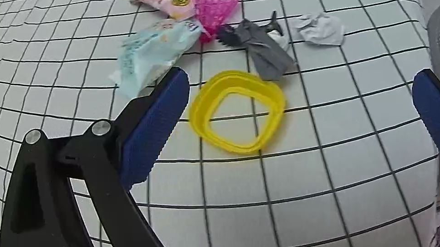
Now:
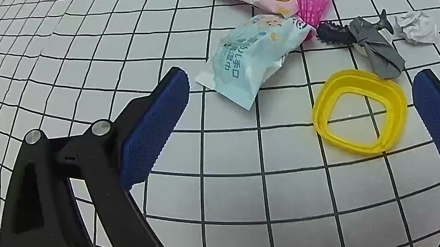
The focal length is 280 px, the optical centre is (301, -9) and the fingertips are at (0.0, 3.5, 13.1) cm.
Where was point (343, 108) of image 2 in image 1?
[227, 107]
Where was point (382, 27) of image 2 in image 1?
[272, 29]
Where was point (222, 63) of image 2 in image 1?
[122, 62]
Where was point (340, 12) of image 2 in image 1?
[246, 15]
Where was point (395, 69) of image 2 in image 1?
[276, 71]
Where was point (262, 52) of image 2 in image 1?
[151, 52]
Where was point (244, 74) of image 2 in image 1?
[134, 71]
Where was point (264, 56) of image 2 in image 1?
[153, 56]
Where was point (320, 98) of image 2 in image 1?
[201, 97]
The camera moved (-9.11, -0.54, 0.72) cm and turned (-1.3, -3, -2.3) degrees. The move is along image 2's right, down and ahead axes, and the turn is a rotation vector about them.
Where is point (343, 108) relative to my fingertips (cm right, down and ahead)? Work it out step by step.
In image 1: (227, 107)
Lens distortion: too large to triangulate
Estimated depth ≈ 21.8 cm
Right of the camera ≈ 3.5 cm
Down from the camera ≈ 9.7 cm
Offset = (right, down, depth) − fingertips = (3.5, 9.7, 21.8) − (0.0, 3.5, 13.1) = (3.5, 6.2, 8.7) cm
Would the fingertips close on that exact spot? no
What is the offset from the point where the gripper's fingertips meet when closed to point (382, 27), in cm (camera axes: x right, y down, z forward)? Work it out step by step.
In image 1: (272, 29)
Lens distortion: small
Without the rotation = (272, 29) rotated by (1.3, 3, 2.3) degrees = (285, 22)
Parallax in x = 285 − 382 = -97 px
Pixels from centre = 285 − 301 = -16 px
Depth = (focal length × move right − pixels from centre × move ahead) / parallax = (280 × (-9.11) − (-16) × 0.72) / (-97) = (-2550.8 − (-11.52)) / (-97) = -2539.28 / (-97) = 26.2 cm
Right of the camera ≈ 7.9 cm
Down from the camera ≈ 3.4 cm
Offset = (right, down, depth) − fingertips = (7.9, 3.4, 26.2) − (0.0, 3.5, 13.1) = (7.9, -0.1, 13.1) cm
Would the fingertips close on that exact spot? no
